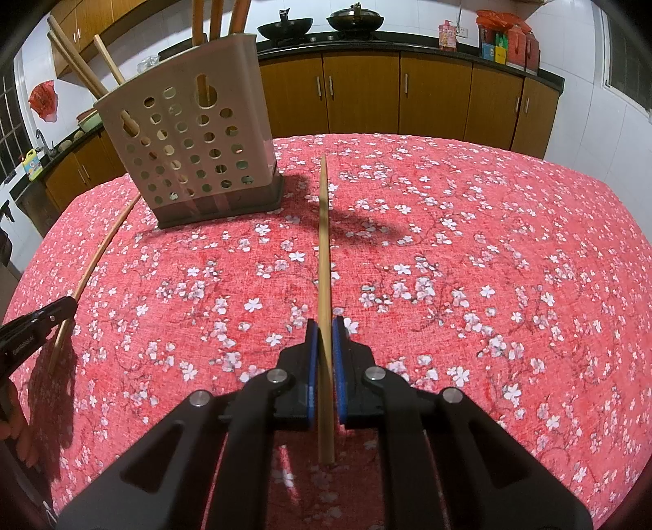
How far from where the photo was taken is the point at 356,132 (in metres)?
1.193

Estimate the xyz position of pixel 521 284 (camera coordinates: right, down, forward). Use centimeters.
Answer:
(13.5, 1.3, 13.3)

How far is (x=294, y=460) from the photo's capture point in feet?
0.287

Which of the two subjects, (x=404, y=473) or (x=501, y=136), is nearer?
(x=404, y=473)

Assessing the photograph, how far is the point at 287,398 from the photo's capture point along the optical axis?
0.067 m

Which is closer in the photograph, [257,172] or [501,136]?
[257,172]

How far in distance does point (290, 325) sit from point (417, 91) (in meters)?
1.349

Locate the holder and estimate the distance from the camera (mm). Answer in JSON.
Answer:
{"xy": [191, 155], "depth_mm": 155}

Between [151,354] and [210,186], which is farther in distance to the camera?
[210,186]

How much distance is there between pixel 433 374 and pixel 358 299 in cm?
6.0

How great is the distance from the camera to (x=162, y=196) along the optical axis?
18.1cm

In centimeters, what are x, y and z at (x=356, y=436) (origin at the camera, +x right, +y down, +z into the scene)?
(1.4, 7.7, 9.3)

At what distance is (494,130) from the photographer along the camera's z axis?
1.084 meters

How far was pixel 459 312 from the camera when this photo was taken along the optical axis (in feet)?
0.420

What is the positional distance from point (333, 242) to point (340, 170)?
0.101 meters

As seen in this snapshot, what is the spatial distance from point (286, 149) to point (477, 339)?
0.278m

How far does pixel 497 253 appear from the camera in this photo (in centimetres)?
15.3

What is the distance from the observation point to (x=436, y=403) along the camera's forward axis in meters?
0.062
